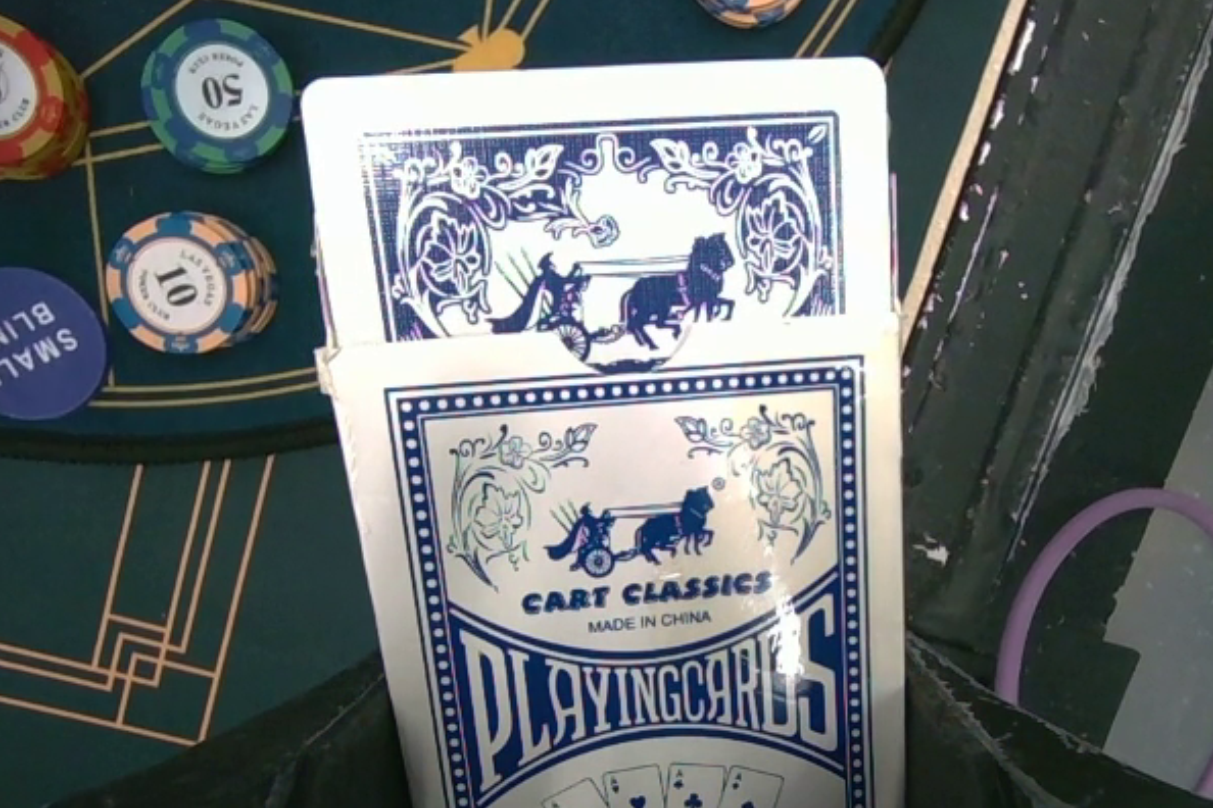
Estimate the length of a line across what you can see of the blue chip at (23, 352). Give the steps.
Real span ≈ 4.7 cm
Edges: (23, 268), (23, 419)
Span in pixels = 419 - 268 = 151 px
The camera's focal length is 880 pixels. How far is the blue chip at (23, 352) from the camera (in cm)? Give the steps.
Distance = focal length * real span / span in pixels = 880 * 4.7 / 151 = 27.4 cm
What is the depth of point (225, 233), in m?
0.259
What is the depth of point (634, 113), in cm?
9.4
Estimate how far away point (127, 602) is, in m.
0.298
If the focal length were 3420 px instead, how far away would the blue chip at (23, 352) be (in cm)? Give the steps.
Distance = focal length * real span / span in pixels = 3420 * 4.7 / 151 = 106.5 cm
